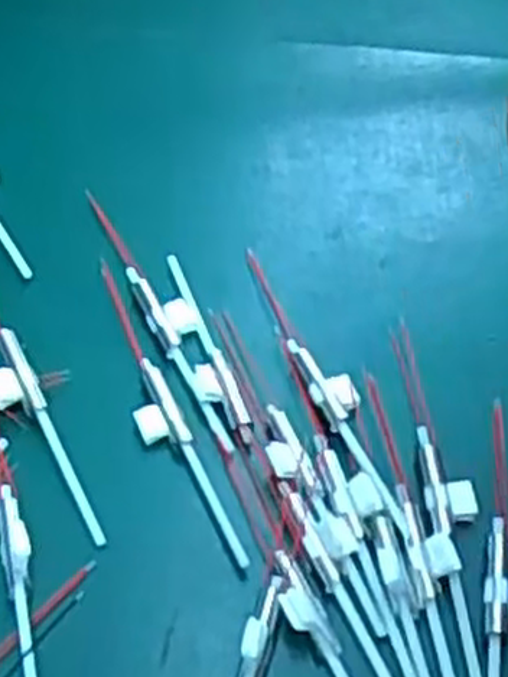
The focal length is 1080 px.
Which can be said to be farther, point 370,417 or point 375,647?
point 370,417

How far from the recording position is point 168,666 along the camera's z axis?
0.717 feet

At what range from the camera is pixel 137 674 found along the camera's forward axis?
0.217 meters

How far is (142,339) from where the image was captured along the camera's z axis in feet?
0.876

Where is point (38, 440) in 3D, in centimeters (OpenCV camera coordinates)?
(-5.0, 2.4, 24.8)

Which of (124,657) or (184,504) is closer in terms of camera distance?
(124,657)

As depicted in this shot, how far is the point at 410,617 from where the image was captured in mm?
224

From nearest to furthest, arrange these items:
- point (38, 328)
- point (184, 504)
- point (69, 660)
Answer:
point (69, 660)
point (184, 504)
point (38, 328)

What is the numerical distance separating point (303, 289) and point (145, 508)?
7.5cm

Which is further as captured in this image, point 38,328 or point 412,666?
point 38,328

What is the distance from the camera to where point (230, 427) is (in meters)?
0.252

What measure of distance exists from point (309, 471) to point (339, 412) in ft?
0.058

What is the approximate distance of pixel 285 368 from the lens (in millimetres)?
263

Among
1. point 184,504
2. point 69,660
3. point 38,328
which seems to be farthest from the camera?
point 38,328

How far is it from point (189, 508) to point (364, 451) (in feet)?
0.136

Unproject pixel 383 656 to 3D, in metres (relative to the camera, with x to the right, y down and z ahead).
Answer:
(0.027, 0.065, 0.220)

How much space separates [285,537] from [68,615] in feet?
0.163

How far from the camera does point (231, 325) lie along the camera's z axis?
0.271m

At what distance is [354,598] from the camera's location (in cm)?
22.6

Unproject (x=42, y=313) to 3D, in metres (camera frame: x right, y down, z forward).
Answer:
(-0.054, -0.006, 0.272)

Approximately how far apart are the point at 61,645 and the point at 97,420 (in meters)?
0.056

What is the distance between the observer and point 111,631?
0.221m

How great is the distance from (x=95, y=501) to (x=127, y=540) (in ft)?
0.039
